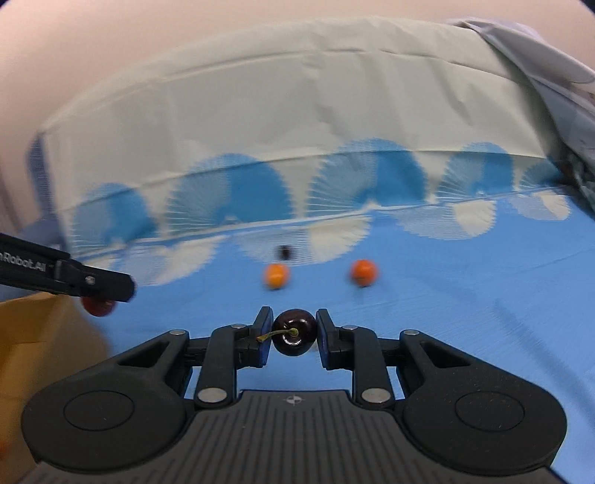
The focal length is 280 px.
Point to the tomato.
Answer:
(99, 306)

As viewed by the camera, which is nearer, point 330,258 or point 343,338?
point 343,338

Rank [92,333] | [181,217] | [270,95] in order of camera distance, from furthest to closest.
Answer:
[181,217]
[270,95]
[92,333]

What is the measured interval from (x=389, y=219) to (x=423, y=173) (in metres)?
0.136

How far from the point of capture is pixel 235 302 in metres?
0.411

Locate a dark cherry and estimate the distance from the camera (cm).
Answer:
(294,332), 12.0 cm

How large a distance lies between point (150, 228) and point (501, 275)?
687 millimetres

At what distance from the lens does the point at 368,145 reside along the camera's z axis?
0.519 m

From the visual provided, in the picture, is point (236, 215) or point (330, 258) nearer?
point (330, 258)

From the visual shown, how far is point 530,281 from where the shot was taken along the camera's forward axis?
1.053 ft

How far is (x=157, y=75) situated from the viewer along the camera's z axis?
448 millimetres

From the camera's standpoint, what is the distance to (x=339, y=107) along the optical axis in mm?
494

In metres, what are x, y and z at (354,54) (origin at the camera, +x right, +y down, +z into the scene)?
(0.122, -0.396, 0.453)

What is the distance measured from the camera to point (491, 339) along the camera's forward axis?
26.9 cm

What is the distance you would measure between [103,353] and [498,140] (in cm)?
92.1

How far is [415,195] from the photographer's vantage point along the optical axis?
559 mm

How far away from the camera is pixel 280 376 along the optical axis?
11.76 inches

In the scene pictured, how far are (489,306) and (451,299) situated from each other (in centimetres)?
6.1

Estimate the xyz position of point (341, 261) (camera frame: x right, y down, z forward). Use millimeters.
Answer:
(77, 20, 451)
